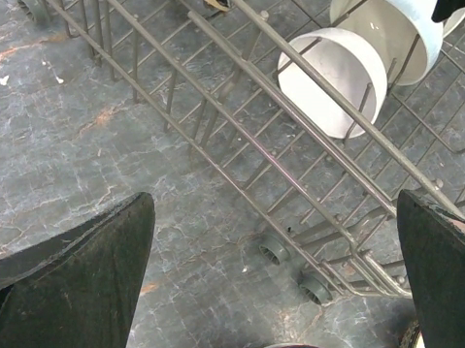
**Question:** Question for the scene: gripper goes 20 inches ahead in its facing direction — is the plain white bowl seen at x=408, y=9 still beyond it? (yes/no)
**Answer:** No.

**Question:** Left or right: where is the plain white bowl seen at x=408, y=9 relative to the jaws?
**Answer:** Right.

